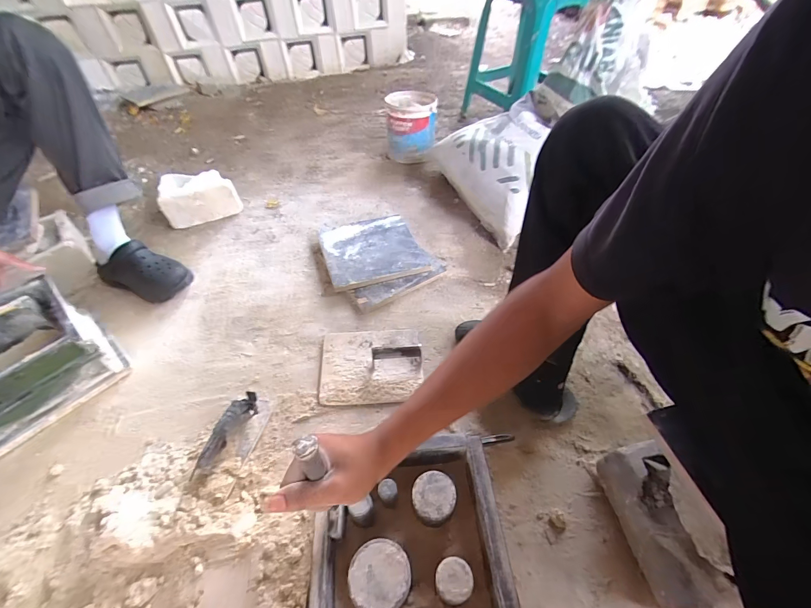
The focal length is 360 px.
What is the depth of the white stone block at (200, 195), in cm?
106.9
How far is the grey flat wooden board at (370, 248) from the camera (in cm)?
96.6
